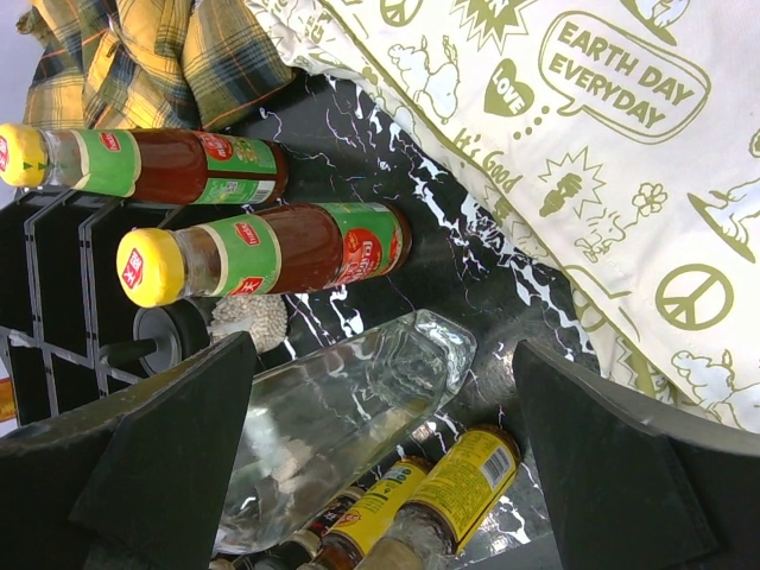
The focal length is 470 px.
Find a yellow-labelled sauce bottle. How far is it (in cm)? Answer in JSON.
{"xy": [442, 515], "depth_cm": 23.7}
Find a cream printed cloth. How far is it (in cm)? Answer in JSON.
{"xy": [597, 121], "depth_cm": 21.7}
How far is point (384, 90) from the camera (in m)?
0.298
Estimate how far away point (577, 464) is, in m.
0.100
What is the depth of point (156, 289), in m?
0.189
